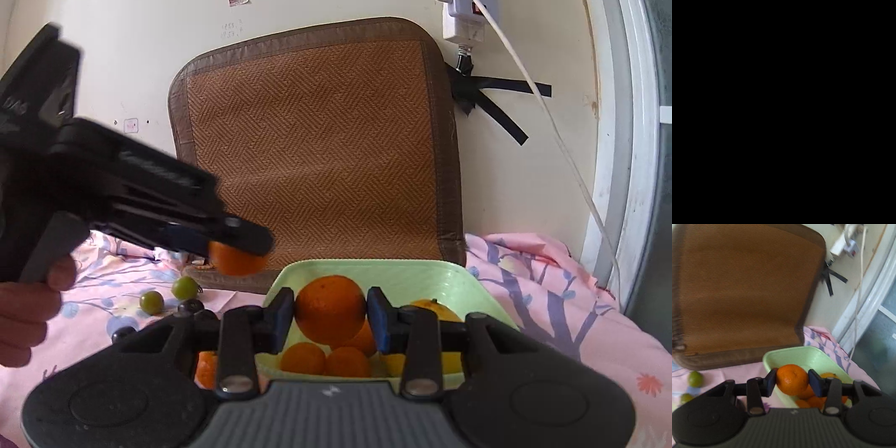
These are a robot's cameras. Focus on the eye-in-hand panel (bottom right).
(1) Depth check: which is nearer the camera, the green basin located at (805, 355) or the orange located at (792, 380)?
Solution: the orange
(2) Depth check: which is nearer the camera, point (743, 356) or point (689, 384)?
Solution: point (689, 384)
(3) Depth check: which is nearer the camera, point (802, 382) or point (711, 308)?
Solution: point (802, 382)
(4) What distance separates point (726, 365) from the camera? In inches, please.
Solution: 9.8 in
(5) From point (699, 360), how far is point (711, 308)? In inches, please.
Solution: 4.4 in
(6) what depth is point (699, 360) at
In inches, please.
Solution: 8.7 in
